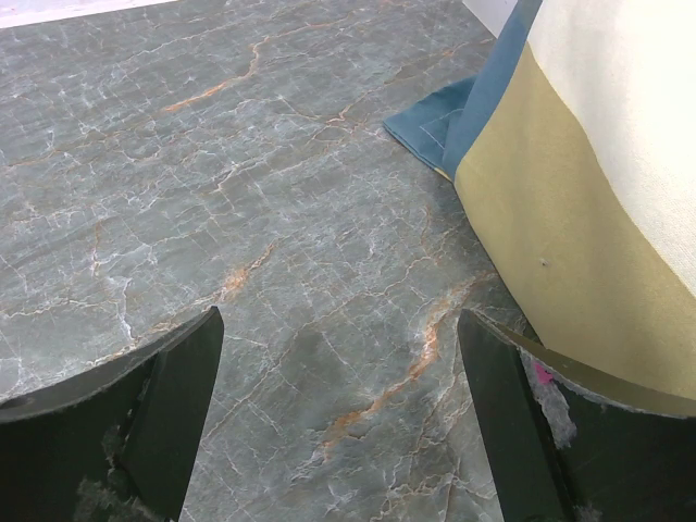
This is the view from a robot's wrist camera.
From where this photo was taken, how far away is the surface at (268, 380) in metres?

About 0.211 meters

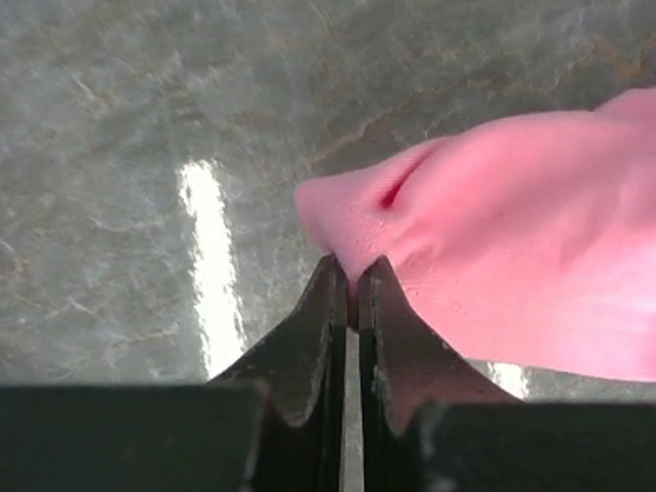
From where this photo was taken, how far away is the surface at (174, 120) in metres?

About 0.321 meters

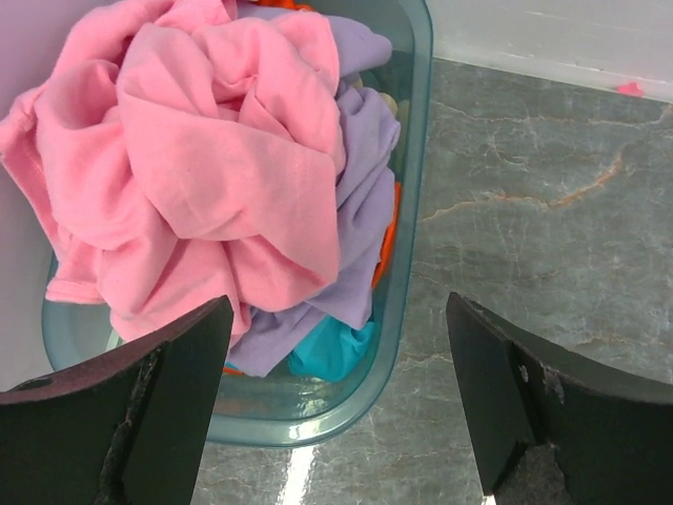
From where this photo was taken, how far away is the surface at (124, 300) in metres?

About 0.197 meters

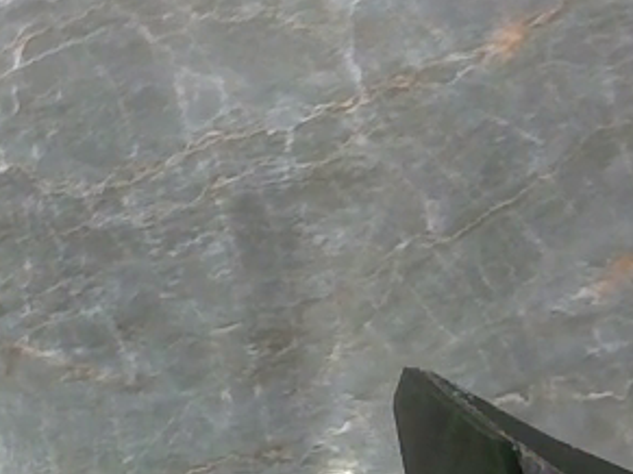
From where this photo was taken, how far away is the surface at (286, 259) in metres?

About 0.329 meters

